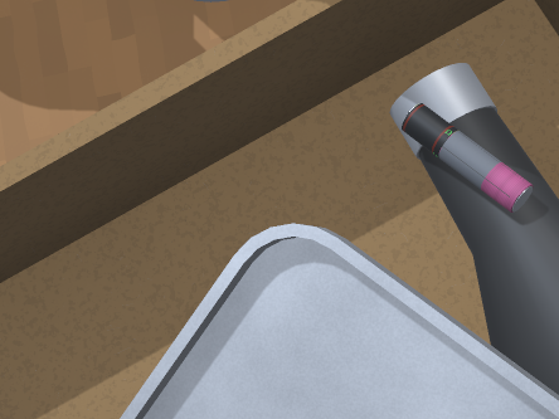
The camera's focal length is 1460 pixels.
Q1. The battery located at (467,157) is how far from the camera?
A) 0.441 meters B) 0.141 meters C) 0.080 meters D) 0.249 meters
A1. A)

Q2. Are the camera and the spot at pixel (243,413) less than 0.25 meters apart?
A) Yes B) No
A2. B)

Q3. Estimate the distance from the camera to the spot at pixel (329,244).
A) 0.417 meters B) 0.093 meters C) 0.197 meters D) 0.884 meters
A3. A)

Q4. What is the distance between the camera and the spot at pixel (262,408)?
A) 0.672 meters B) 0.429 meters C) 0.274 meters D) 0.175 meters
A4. B)

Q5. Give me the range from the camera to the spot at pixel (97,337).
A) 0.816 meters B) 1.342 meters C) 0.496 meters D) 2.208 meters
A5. C)

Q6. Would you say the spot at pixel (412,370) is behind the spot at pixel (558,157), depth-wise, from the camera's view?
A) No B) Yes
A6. A)

